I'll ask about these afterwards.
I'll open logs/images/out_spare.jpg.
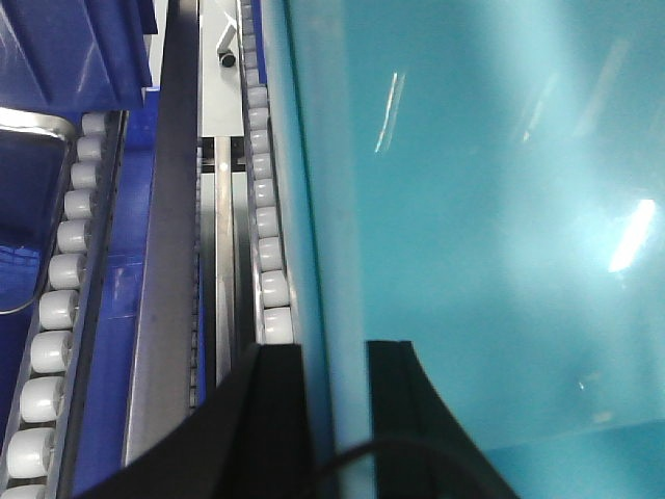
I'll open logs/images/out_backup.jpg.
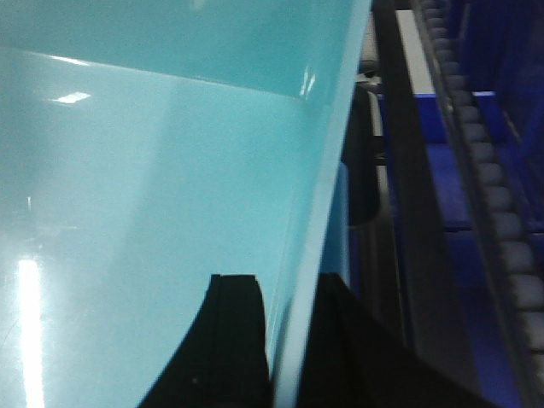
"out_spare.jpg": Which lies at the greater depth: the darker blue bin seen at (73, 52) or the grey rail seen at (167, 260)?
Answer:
The darker blue bin
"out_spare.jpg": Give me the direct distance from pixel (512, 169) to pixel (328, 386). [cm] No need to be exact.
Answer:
16 centimeters
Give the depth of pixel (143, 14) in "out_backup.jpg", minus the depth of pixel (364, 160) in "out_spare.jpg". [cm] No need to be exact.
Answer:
-4 centimeters
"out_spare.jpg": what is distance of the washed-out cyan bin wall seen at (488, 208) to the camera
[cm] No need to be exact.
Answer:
21 centimeters
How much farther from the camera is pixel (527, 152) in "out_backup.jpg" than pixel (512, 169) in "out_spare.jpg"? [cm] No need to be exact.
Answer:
18 centimeters
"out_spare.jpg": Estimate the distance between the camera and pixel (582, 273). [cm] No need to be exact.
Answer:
20 centimeters
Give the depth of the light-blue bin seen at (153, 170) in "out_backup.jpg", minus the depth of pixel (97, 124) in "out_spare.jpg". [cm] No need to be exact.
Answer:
-35 centimeters
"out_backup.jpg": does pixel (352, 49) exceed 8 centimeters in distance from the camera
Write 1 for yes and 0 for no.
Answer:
1
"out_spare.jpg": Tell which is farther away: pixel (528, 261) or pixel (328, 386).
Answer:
Pixel (528, 261)
